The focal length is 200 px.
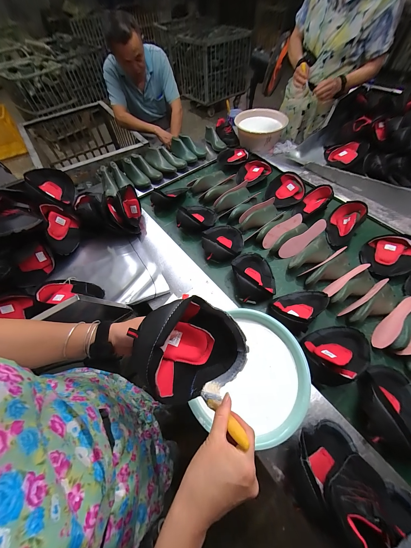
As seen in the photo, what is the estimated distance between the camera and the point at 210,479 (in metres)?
0.23

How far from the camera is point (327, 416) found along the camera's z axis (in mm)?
529

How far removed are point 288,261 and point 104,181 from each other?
0.93 metres

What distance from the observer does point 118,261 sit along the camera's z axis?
81.2cm

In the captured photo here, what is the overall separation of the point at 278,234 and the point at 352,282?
320 mm

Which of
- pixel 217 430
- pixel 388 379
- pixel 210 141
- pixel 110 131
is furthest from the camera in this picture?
pixel 110 131

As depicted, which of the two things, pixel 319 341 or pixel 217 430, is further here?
pixel 319 341

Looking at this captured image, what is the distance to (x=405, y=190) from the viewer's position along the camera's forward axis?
2.772ft

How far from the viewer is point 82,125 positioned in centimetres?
181.9

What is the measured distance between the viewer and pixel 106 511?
24.9cm

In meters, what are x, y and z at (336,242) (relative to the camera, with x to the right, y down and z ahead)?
(0.558, -0.134, 0.860)

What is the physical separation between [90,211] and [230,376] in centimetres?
76.3

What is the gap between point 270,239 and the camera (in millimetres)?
852

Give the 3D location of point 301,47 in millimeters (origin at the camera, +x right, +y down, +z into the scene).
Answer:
(527, -1244, 1106)

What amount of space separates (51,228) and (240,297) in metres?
0.75

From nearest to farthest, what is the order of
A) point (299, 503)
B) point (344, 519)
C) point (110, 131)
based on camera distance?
point (344, 519), point (299, 503), point (110, 131)

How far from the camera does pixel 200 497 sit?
0.22 meters

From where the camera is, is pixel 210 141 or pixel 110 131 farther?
pixel 110 131

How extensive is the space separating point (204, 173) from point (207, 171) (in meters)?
0.02

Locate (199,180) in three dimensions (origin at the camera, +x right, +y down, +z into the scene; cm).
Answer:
(-3.3, -47.6, 103.0)

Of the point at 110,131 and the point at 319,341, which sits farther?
the point at 110,131

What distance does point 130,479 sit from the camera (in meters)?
0.33

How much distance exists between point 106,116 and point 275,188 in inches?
48.68
